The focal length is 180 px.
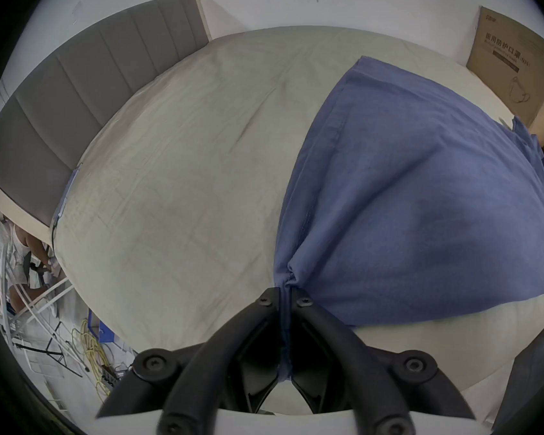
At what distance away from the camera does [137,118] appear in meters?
0.285

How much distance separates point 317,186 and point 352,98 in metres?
0.148

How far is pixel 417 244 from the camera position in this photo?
10.3 cm

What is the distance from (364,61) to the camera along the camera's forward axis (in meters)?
0.237

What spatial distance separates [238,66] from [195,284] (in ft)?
1.353

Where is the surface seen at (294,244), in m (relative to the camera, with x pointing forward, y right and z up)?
(0.122, 0.015, -0.018)

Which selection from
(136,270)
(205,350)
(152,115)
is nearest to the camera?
(205,350)

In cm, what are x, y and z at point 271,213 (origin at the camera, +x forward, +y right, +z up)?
(13.8, -0.1, 0.3)

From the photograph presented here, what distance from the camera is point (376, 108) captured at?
17.0 centimetres

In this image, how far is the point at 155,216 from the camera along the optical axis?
15.7 cm

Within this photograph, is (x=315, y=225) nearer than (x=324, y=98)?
Yes

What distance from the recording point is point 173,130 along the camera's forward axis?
22.0 cm

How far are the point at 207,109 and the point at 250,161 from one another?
0.144 m

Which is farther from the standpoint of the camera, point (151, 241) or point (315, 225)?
point (151, 241)

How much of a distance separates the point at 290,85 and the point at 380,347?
0.319m

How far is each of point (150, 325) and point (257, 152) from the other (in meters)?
0.184

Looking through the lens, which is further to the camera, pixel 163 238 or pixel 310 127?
pixel 310 127

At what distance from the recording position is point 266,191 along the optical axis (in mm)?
147

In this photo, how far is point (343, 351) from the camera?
2.04 inches

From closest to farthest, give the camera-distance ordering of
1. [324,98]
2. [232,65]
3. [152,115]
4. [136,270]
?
[136,270] < [324,98] < [152,115] < [232,65]

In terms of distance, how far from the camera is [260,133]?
181 mm

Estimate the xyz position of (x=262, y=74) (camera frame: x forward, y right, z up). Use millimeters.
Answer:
(257, -22, 251)

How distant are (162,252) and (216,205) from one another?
0.064 meters
